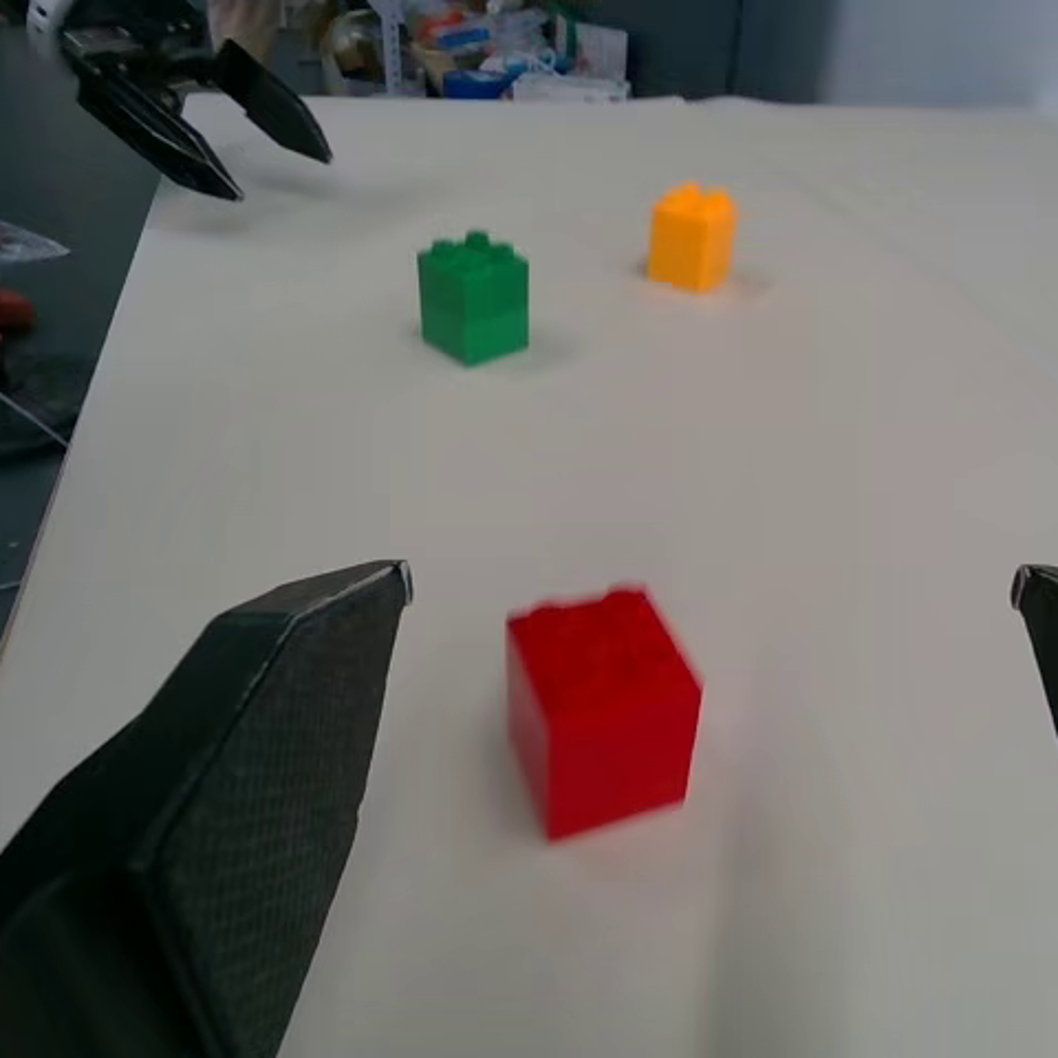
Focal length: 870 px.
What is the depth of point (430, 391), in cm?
32.5
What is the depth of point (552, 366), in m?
0.35
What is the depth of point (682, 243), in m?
0.40
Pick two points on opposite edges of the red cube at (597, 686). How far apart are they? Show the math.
Real span ~ 4.7 cm
Edge pixels: (572, 603), (638, 814)
Span in the image = sqrt((638 - 572)**2 + (814 - 603)**2) = 221 px
